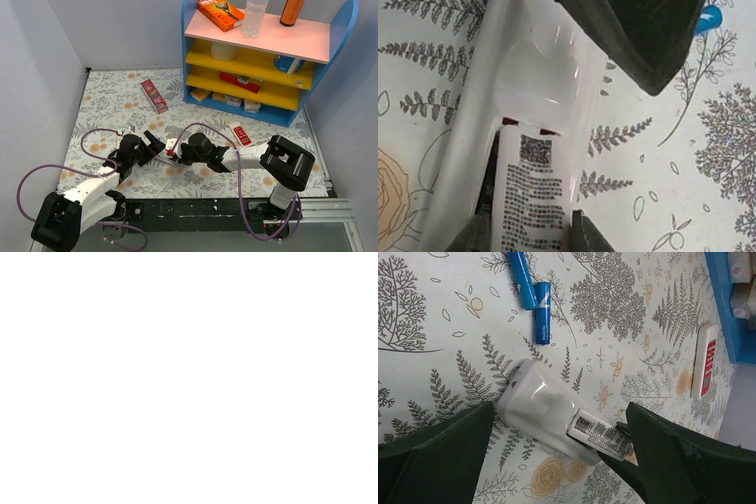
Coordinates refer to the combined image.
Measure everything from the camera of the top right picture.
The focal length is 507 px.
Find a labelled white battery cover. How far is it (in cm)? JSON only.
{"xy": [532, 197], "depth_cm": 15.2}
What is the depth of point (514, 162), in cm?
15.8
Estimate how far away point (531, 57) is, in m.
0.178
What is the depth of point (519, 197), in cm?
15.1
